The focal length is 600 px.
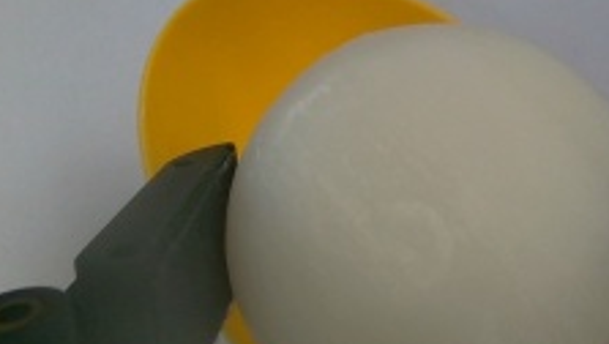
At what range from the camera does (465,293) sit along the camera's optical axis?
7.3 cm

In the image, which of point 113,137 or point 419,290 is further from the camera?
point 113,137

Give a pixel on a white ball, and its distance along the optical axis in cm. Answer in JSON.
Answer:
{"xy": [441, 258], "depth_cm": 7.4}

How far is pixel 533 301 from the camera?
2.83 inches

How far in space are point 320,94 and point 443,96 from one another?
0.017 m

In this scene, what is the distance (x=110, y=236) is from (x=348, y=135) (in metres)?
0.032

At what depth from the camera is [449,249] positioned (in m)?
0.074

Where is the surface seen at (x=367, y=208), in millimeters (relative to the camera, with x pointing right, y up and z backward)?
(8, -5, -77)

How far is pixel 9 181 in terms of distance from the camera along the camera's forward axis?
19.3cm

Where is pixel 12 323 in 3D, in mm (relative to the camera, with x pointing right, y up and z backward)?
(-30, -16, -67)

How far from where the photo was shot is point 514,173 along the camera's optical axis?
7.4cm

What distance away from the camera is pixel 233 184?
0.090 meters

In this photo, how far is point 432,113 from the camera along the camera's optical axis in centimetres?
7.7

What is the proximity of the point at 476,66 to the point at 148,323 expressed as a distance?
0.172 feet

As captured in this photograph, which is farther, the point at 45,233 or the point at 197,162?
the point at 45,233

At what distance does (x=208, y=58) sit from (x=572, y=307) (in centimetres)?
9.5

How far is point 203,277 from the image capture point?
0.273ft

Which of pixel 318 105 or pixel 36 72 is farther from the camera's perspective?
pixel 36 72
